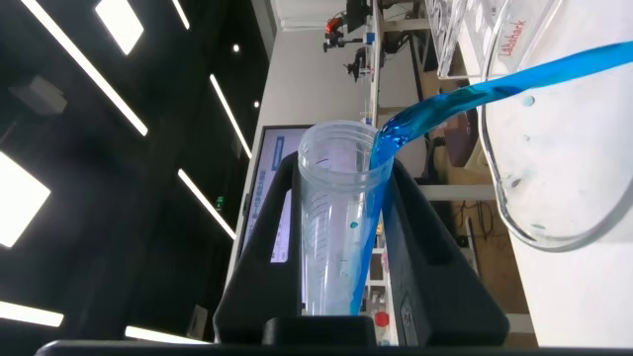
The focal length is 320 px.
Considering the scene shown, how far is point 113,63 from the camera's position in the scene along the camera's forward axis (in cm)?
370.3

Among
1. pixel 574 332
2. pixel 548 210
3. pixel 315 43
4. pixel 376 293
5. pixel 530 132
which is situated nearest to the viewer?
pixel 574 332

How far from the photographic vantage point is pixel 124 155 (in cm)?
390.7

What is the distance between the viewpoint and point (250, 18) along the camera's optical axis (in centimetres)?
552.5

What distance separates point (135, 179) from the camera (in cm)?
407.0

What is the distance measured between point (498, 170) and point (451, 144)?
1.051 meters

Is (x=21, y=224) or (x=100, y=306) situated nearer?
(x=21, y=224)

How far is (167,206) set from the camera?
179.30 inches

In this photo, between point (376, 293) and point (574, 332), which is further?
point (376, 293)

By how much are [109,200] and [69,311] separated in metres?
1.254

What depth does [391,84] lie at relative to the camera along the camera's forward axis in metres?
4.292

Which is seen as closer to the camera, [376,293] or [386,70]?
[376,293]

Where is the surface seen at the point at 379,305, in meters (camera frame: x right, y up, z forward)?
(0.395, -0.744, 1.849)

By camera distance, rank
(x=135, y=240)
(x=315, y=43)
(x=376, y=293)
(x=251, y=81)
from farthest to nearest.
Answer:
(x=251, y=81)
(x=315, y=43)
(x=135, y=240)
(x=376, y=293)

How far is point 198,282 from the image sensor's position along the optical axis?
525.0 centimetres

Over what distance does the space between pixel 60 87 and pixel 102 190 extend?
117.5 cm

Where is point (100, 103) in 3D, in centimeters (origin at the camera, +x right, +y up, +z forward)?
(-239.7, 83.7, 359.9)

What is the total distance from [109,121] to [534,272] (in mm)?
4345

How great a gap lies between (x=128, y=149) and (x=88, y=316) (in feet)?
6.559

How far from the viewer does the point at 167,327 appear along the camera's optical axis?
15.611ft

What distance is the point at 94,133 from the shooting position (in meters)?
3.567

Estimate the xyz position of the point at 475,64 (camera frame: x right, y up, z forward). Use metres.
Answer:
(0.207, 0.141, 0.400)

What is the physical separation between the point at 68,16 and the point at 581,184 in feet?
14.186
